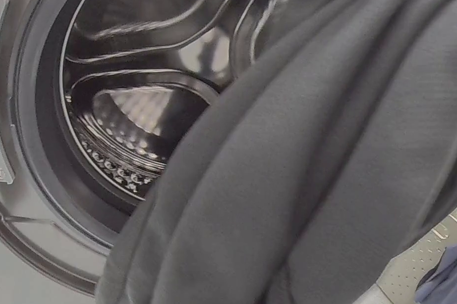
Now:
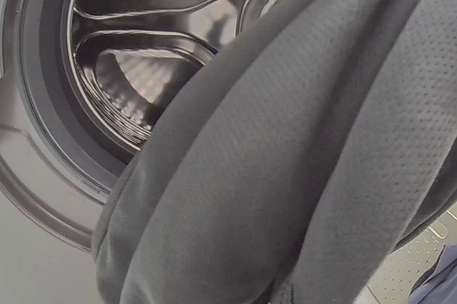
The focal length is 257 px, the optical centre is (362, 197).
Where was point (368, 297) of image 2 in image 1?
[376, 293]
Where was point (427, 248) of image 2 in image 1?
[429, 247]
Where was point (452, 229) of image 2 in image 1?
[453, 230]
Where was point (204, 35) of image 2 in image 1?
[196, 64]
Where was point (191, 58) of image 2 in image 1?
[185, 90]
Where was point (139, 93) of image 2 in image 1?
[138, 125]
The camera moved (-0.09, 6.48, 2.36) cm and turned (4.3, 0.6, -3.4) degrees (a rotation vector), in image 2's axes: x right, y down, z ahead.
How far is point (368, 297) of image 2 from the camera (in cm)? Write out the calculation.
Match in image 1: (376, 293)
Lens distortion: small
Corrected for the turn = (376, 293) rotated by (-4.3, -0.6, 3.4) degrees = (367, 316)
Parallax in y = 316 − 297 = 19 px
Pixels from centre = 316 − 197 = 119 px
Depth = (focal length × move down − pixels from centre × move ahead) ÷ parallax = (257 × 6.48 − 119 × 2.36) ÷ 19 = (1665.36 − 280.84) ÷ 19 = 1384.52 ÷ 19 = 72.9 cm
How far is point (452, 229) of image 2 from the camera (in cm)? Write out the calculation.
Match in image 1: (453, 230)
Lens distortion: small
Corrected for the turn = (453, 230) rotated by (-4.3, -0.6, 3.4) degrees = (448, 255)
Parallax in y = 255 − 229 = 26 px
Pixels from centre = 255 − 197 = 58 px
Depth = (focal length × move down − pixels from centre × move ahead) ÷ parallax = (257 × 6.48 − 58 × 2.36) ÷ 26 = (1665.36 − 136.88) ÷ 26 = 1528.48 ÷ 26 = 58.8 cm
